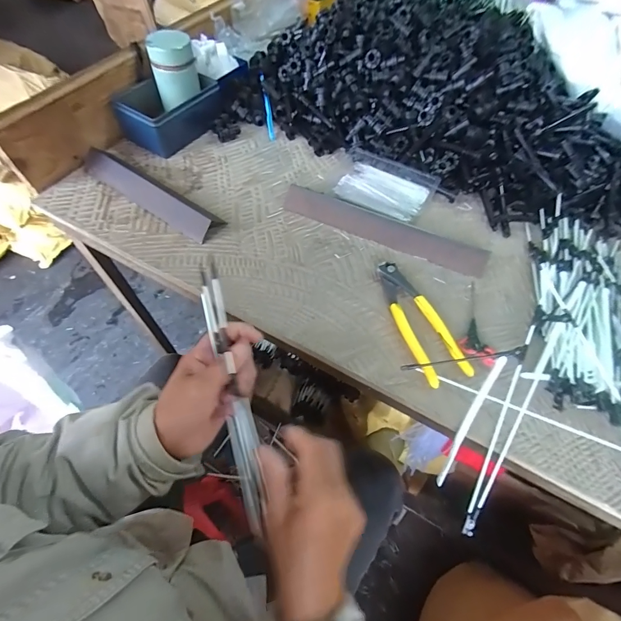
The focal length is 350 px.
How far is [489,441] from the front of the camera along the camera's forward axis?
35.4 cm

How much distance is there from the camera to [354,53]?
1.906 ft

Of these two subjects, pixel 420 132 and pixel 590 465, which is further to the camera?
pixel 420 132

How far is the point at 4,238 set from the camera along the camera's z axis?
4.812 feet

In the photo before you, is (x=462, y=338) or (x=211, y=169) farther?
(x=211, y=169)

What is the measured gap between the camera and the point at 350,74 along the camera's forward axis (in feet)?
1.912

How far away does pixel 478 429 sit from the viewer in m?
0.362

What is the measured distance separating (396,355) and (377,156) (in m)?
0.333

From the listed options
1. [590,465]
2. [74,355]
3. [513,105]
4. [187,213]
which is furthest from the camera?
[74,355]

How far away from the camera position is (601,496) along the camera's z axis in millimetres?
330

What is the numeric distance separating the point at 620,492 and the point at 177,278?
1.695ft

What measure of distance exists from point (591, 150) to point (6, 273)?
1970mm

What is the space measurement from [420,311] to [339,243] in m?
0.144

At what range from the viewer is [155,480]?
293 millimetres

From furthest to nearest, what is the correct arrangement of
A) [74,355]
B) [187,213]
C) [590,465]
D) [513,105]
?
[74,355] > [513,105] > [187,213] > [590,465]

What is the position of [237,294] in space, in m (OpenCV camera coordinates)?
(-0.088, -0.019, 0.425)

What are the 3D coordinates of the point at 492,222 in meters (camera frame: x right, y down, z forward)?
(0.265, -0.129, 0.514)

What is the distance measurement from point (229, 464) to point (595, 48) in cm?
123.4

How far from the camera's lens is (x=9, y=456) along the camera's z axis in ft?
0.976

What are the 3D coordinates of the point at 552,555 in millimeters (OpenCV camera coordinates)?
(568, 576, 828)

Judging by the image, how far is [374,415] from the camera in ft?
2.869

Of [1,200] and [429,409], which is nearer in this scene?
[429,409]

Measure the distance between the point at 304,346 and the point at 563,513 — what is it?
0.940 metres
